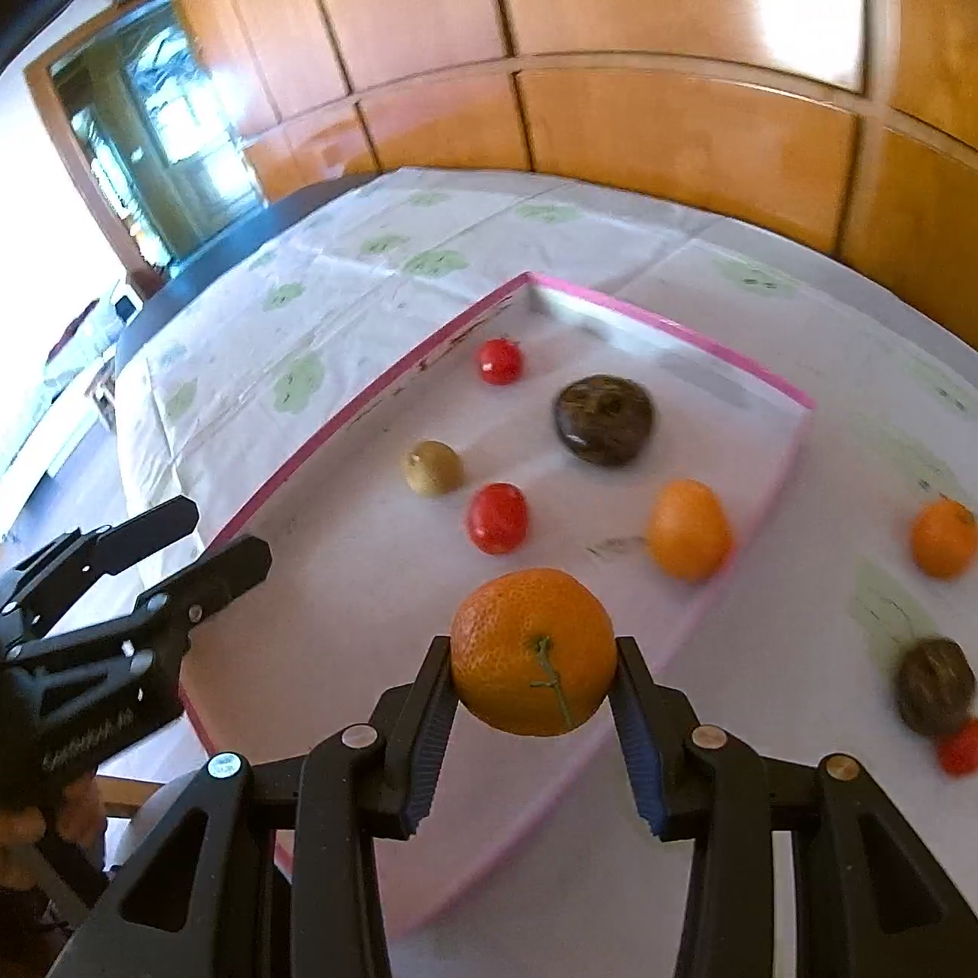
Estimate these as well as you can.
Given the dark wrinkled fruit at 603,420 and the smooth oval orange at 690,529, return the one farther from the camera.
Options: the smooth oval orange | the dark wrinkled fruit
the dark wrinkled fruit
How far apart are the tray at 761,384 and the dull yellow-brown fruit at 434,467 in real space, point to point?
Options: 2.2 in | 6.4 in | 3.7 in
6.4 in
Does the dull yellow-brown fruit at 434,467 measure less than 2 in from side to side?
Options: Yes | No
Yes
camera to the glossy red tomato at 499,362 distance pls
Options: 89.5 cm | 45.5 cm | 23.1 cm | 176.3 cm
23.1 cm
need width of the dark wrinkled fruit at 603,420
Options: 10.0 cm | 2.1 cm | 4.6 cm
4.6 cm
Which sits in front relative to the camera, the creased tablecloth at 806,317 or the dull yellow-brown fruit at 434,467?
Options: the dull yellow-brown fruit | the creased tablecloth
the dull yellow-brown fruit
